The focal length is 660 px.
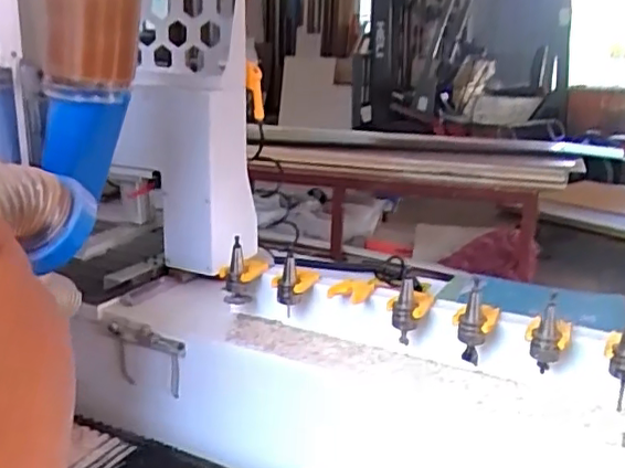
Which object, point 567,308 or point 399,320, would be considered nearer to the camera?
point 399,320

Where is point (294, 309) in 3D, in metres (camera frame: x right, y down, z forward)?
(-0.039, 0.162, 1.413)

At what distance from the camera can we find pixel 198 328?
1526 mm

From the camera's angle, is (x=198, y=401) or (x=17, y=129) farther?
(x=198, y=401)

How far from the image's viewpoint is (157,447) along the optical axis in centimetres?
129.0

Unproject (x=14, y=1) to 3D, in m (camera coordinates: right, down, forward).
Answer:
(-0.553, -0.432, 1.227)

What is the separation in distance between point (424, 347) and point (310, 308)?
9.85 inches

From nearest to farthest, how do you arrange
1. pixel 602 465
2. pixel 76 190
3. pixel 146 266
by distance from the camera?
1. pixel 76 190
2. pixel 602 465
3. pixel 146 266

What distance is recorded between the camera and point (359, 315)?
4.565 ft

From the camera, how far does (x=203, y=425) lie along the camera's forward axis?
5.159 ft

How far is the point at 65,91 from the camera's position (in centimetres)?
113.3

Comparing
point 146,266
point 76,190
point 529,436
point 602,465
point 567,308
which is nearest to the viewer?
point 76,190

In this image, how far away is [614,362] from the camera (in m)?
1.113

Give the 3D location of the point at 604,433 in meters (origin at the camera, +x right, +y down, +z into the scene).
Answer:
(0.496, 0.338, 1.120)

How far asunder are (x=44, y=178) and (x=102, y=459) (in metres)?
0.583

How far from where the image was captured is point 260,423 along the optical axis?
151.6cm

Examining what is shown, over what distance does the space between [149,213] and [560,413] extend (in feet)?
3.981

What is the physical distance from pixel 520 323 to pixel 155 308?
84.5 cm

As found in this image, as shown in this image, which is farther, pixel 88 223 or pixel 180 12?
pixel 180 12

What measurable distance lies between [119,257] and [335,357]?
0.757 m

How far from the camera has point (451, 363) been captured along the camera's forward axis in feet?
4.349

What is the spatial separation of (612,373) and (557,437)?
0.170 metres

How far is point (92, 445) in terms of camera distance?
4.168 ft
